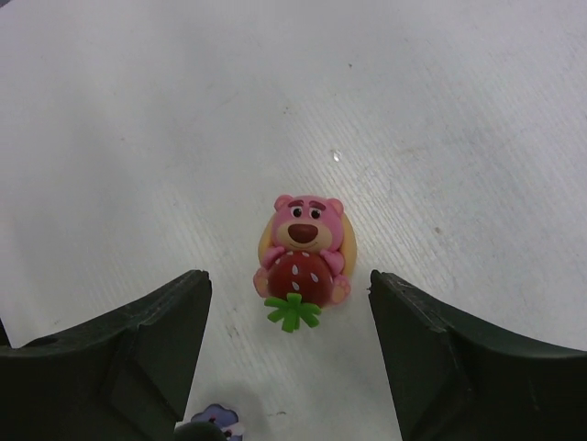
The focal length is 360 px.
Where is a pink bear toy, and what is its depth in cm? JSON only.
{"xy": [306, 224], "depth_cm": 17.4}
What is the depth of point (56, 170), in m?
0.242
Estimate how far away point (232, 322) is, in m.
0.211
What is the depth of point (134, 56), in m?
0.242
